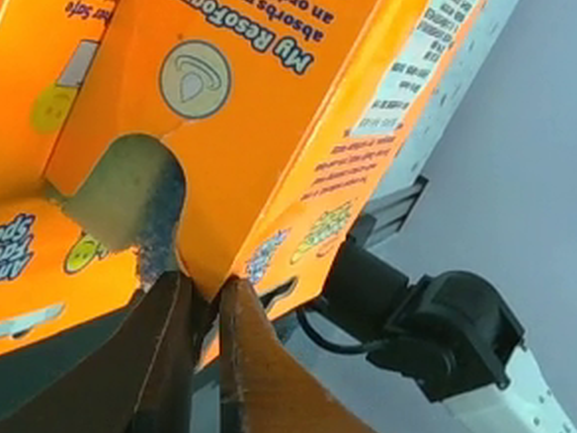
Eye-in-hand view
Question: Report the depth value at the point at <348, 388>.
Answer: 93 cm

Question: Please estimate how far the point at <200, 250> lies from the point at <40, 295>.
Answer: 6 cm

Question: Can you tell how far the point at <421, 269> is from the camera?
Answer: 89 cm

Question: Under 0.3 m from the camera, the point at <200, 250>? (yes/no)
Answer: Yes

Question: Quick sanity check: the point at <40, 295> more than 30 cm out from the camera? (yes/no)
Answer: No

